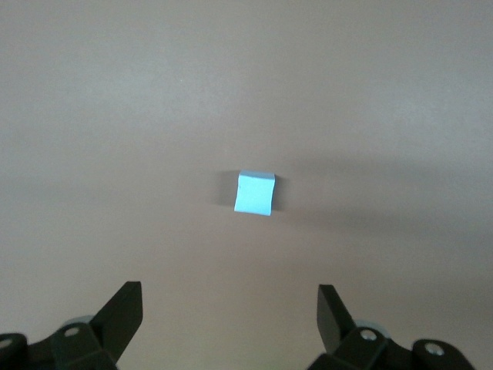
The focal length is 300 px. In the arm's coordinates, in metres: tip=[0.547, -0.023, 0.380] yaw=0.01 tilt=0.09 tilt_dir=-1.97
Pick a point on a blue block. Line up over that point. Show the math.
Blue block: pixel (256, 185)
Spot straight below the gripper: (249, 192)
Gap right in the picture ~ 0.010 m
Gap up in the picture ~ 0.013 m
Picture right, in the arm's axes = (cos(yaw), sin(yaw)) = (cos(0.01), sin(0.01)) = (1.000, 0.010)
Picture up, in the arm's axes = (-sin(yaw), cos(yaw)) = (-0.010, 1.000)
Move = gap right * picture right + gap up * picture up = 0.010 * (1.000, 0.010) + 0.013 * (-0.010, 1.000) = (0.010, 0.013) m
New position = tip + move = (0.547, -0.023) + (0.010, 0.013) = (0.557, -0.010) m
Length of the move = sqrt(0.010**2 + 0.013**2) = 0.016 m
Lined up before moving (within 0.02 m)? 0.016 < 0.02, so yes
